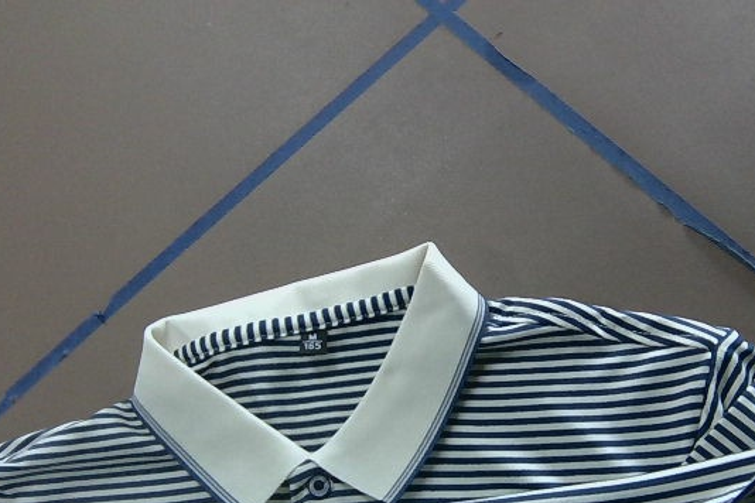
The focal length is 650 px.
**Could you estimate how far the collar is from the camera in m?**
0.316 m.

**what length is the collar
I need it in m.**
0.160 m.

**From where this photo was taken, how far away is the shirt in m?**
0.304 m.

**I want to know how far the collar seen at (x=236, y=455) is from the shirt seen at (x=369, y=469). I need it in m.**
0.067 m.

